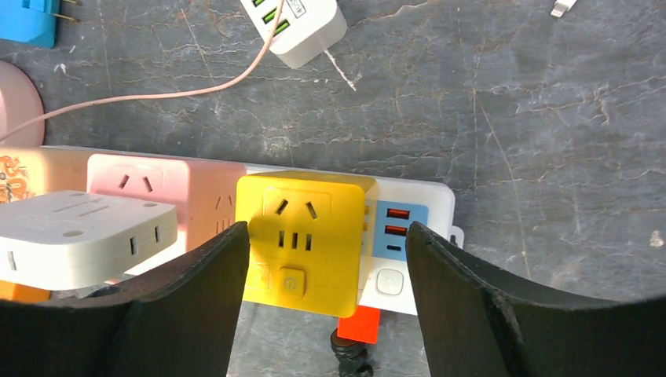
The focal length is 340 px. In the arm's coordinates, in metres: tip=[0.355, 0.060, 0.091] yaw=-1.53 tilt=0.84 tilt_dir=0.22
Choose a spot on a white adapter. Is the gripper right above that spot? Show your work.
White adapter: pixel (77, 236)
Spot straight below the gripper: (327, 227)
Offset right in the picture ≈ -0.075 m
Offset up in the picture ≈ 0.003 m
Picture right, in the arm's axes = (cos(yaw), sin(yaw)) = (cos(-1.53), sin(-1.53)) = (0.041, -0.999)
Picture up, in the arm's axes = (-sin(yaw), cos(yaw)) = (0.999, 0.041)
Move = offset right × picture right + offset up × picture up = -0.075 × (0.041, -0.999) + 0.003 × (0.999, 0.041) = (0.000, 0.075) m
New position = tip + move = (0.355, 0.060) + (0.000, 0.075) = (0.355, 0.135) m
Length of the move = √(0.000² + 0.075²) = 0.075 m
Lined up (within 0.02 m)? 0.075 ≥ 0.02, so no
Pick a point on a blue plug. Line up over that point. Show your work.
Blue plug: pixel (17, 16)
Spot straight below the gripper: (327, 227)
Offset right in the picture ≈ -0.255 m
Offset up in the picture ≈ 0.141 m
Picture right, in the arm's axes = (cos(yaw), sin(yaw)) = (cos(-1.53), sin(-1.53)) = (0.041, -0.999)
Picture up, in the arm's axes = (-sin(yaw), cos(yaw)) = (0.999, 0.041)
Move = offset right × picture right + offset up × picture up = -0.255 × (0.041, -0.999) + 0.141 × (0.999, 0.041) = (0.130, 0.261) m
New position = tip + move = (0.355, 0.060) + (0.130, 0.261) = (0.485, 0.321) m
Length of the move = √(0.130² + 0.261²) = 0.292 m
Already lined up (within 0.02 m)? 0.292 ≥ 0.02, so no
